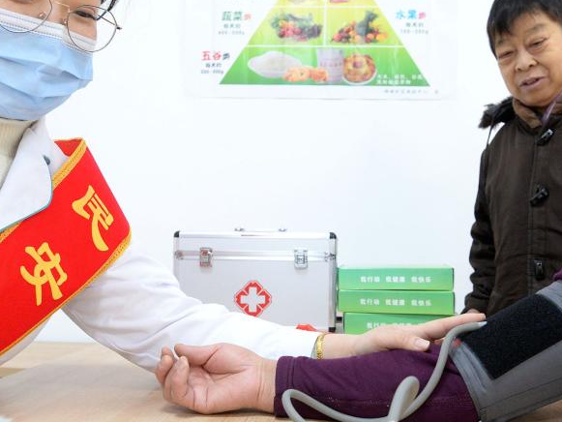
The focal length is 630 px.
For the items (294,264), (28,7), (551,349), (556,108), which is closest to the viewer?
(551,349)

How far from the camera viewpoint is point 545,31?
1.56 meters

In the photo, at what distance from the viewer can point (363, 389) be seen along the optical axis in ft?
2.44

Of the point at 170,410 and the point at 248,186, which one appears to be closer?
the point at 170,410

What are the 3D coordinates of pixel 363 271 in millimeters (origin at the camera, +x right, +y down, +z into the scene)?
(245, 179, 1856)

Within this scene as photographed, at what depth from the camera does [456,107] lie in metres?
2.15

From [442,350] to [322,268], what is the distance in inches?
46.4

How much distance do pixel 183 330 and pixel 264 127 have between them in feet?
4.32

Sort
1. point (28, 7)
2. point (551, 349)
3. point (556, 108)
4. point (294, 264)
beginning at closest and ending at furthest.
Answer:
point (551, 349) → point (28, 7) → point (556, 108) → point (294, 264)

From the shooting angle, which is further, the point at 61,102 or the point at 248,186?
the point at 248,186

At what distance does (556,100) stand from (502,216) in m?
0.32

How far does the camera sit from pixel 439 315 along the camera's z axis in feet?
5.99

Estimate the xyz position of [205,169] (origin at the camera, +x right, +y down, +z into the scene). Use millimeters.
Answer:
(-256, -142, 2224)

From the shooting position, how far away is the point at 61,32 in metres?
0.89

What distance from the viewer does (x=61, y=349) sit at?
1408mm

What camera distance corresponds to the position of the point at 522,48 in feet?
5.21

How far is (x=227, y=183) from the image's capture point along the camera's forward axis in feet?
7.27

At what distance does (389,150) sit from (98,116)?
1.02 meters

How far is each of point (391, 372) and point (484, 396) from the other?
4.4 inches

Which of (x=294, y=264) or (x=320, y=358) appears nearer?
(x=320, y=358)

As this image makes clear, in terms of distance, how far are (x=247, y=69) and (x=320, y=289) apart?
0.82 m

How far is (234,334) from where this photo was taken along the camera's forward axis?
95 centimetres

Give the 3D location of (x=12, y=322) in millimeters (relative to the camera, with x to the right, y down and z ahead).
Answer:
(-333, 139, 817)
